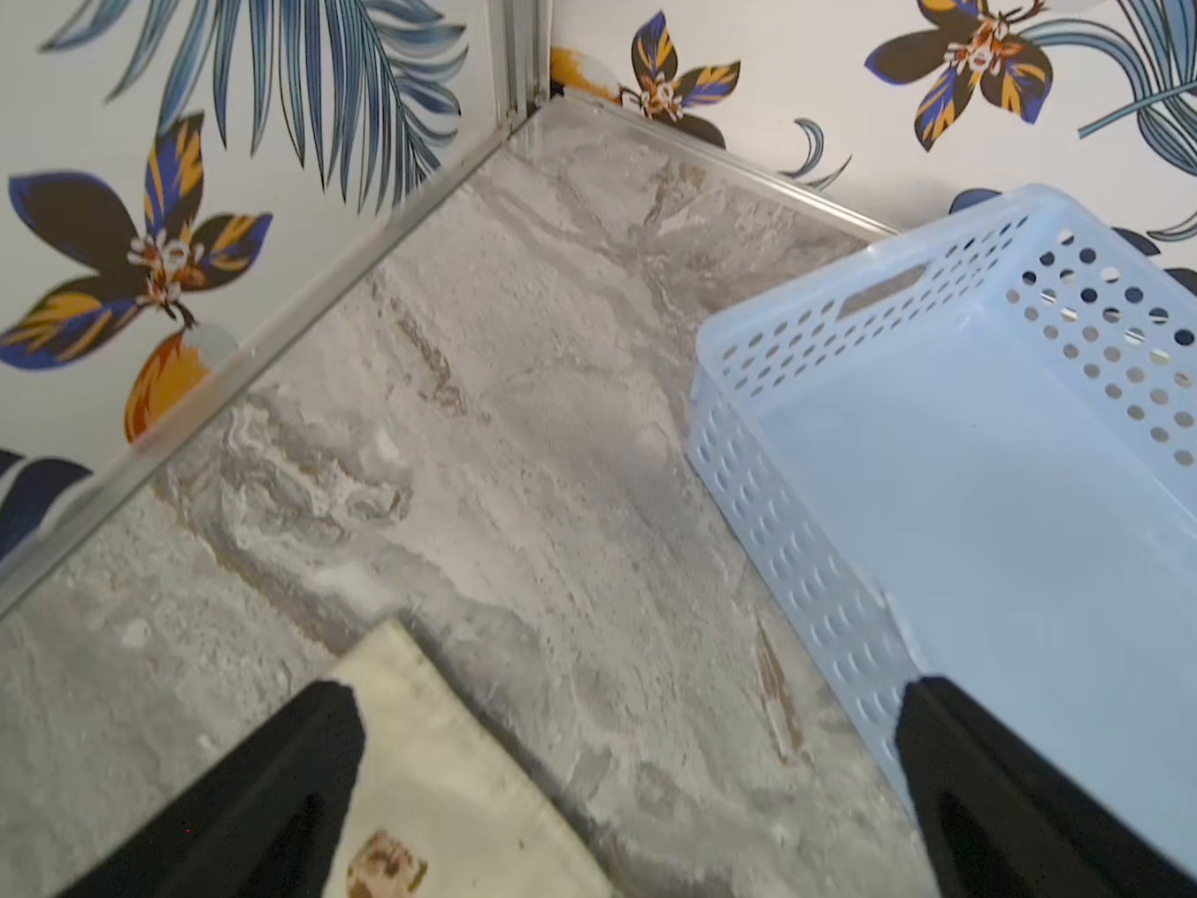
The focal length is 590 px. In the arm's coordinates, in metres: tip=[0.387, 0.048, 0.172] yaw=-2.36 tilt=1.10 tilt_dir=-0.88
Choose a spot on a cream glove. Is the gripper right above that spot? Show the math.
Cream glove: pixel (437, 800)
Spot straight below the gripper: (564, 790)
Gap right in the picture: about -0.045 m
Gap up in the picture: about -0.003 m
Picture right, in the arm's axes = (cos(yaw), sin(yaw)) = (cos(-2.36), sin(-2.36)) = (-0.710, -0.704)
Picture up, in the arm's axes = (-sin(yaw), cos(yaw)) = (0.704, -0.710)
Move = gap right * picture right + gap up * picture up = -0.045 * (-0.710, -0.704) + (-0.003) * (0.704, -0.710) = (0.030, 0.034) m
New position = tip + move = (0.387, 0.048) + (0.030, 0.034) = (0.417, 0.082) m
Length of the move = sqrt(0.030^2 + 0.034^2) = 0.045 m
Lined up (within 0.02 m)? 0.045 >= 0.02, so no
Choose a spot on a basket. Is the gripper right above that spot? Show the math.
Basket: pixel (1083, 525)
Spot straight below the gripper: (564, 790)
Gap right in the picture: about 0.270 m
Gap up in the picture: about 0.111 m
Picture right, in the arm's axes = (cos(yaw), sin(yaw)) = (cos(-2.36), sin(-2.36)) = (-0.710, -0.704)
Picture up, in the arm's axes = (-sin(yaw), cos(yaw)) = (0.704, -0.710)
Move = gap right * picture right + gap up * picture up = 0.270 * (-0.710, -0.704) + 0.111 * (0.704, -0.710) = (-0.114, -0.269) m
New position = tip + move = (0.387, 0.048) + (-0.114, -0.269) = (0.273, -0.221) m
Length of the move = sqrt((-0.114)^2 + (-0.269)^2) = 0.292 m
Lined up (within 0.02 m)? 0.292 >= 0.02, so no
